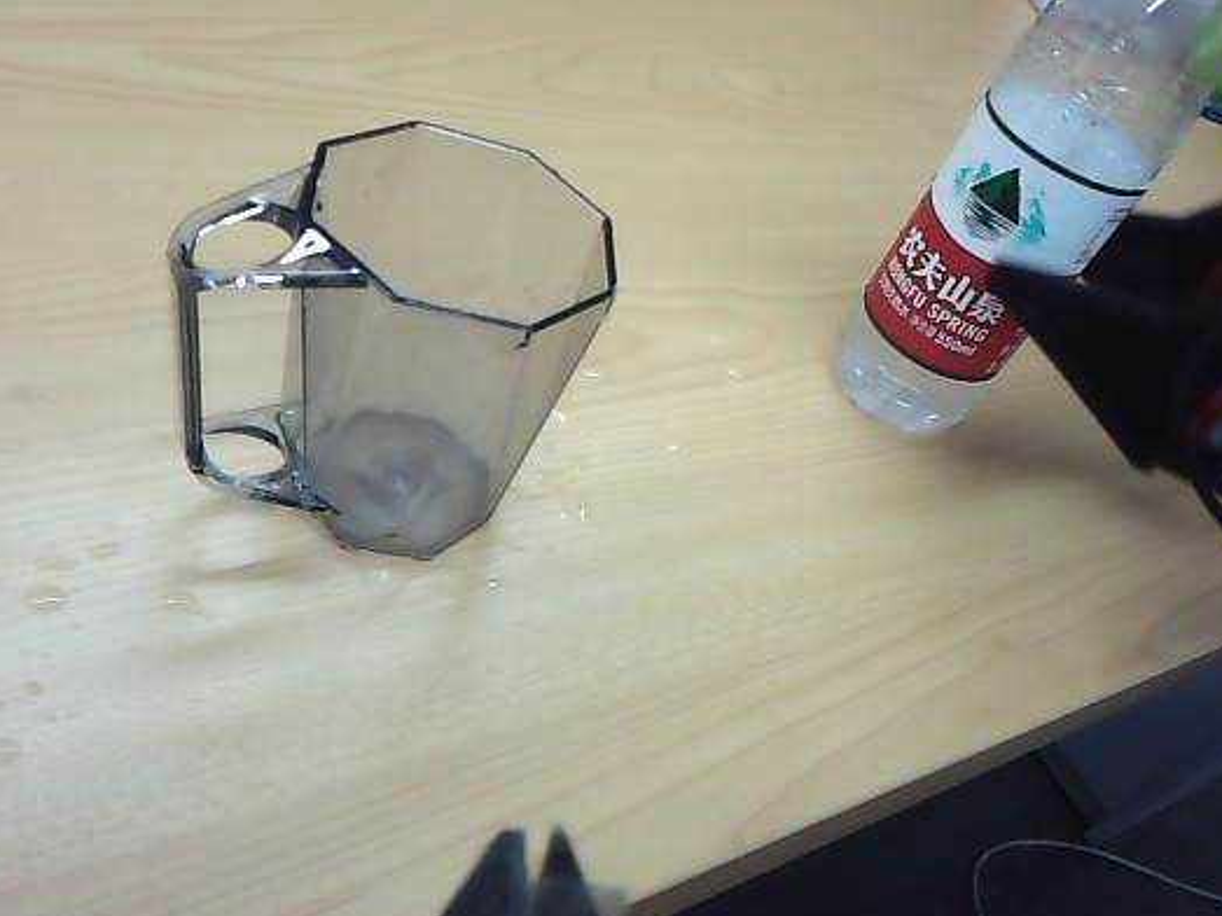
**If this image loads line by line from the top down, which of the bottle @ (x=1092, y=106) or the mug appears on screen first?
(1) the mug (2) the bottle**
(2) the bottle

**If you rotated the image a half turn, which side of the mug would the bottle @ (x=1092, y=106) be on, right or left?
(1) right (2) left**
(2) left

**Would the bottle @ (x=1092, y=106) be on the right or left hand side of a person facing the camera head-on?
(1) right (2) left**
(2) left

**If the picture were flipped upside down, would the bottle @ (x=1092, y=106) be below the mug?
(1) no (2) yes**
(2) yes

